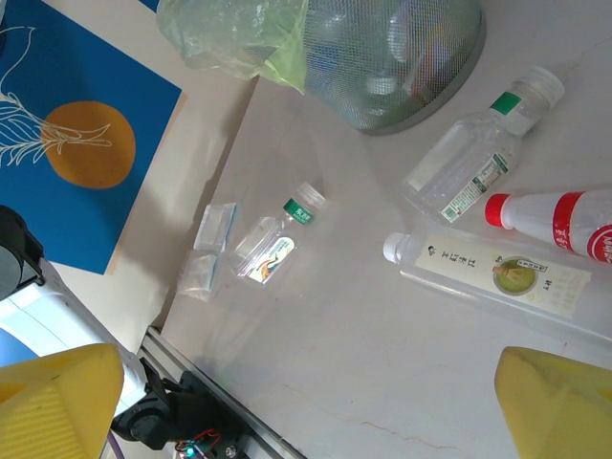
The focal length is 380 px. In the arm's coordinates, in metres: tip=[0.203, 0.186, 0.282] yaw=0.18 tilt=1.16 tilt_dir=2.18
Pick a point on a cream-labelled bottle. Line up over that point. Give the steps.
Cream-labelled bottle: pixel (553, 292)
Spot straight below the gripper: (570, 416)
Gap right in the image ≈ 0.024 m (measured parallel to the ground, though from here the point appears left of the landing spot)
Gap up in the image ≈ 0.071 m
Image right, in the arm's axes = (cos(yaw), sin(yaw)) = (cos(0.18), sin(0.18)) = (0.984, 0.179)
Image up, in the arm's axes = (-sin(yaw), cos(yaw)) = (-0.179, 0.984)
Move = gap right × image right + gap up × image up = 0.024 × (0.984, 0.179) + 0.071 × (-0.179, 0.984) = (0.011, 0.074) m
Goal = tip + move = (0.203, 0.186) + (0.011, 0.074) = (0.214, 0.260) m
Distance to move = √(0.011² + 0.074²) = 0.075 m
Lined up before the move (within 0.02 m)? 0.075 ≥ 0.02, so no
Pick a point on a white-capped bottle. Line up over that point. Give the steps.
White-capped bottle: pixel (476, 153)
Spot straight below the gripper: (570, 416)
Gap right in the image ≈ -0.001 m
Gap up in the image ≈ 0.212 m
Image right, in the arm's axes = (cos(yaw), sin(yaw)) = (cos(0.18), sin(0.18)) = (0.984, 0.179)
Image up, in the arm's axes = (-sin(yaw), cos(yaw)) = (-0.179, 0.984)
Move = gap right × image right + gap up × image up = -0.001 × (0.984, 0.179) + 0.212 × (-0.179, 0.984) = (-0.039, 0.208) m
Goal = tip + move = (0.203, 0.186) + (-0.039, 0.208) = (0.164, 0.394) m
Distance to move = √((-0.039)² + 0.208²) = 0.212 m
Lined up before the move (within 0.02 m)? 0.212 ≥ 0.02, so no
